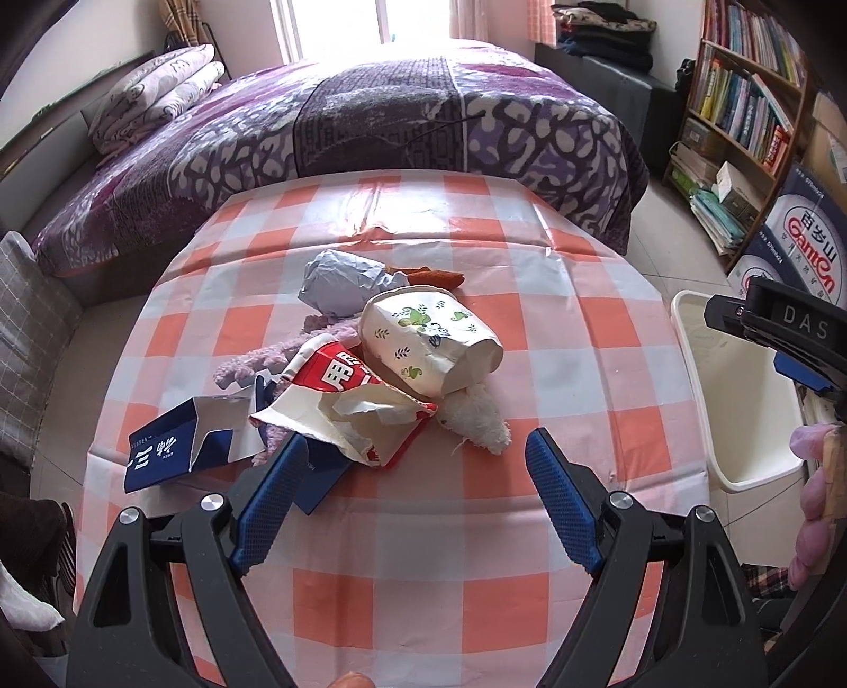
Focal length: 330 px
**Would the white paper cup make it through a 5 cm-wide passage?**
No

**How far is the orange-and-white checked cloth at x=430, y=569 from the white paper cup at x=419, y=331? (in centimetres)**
~15.1 cm

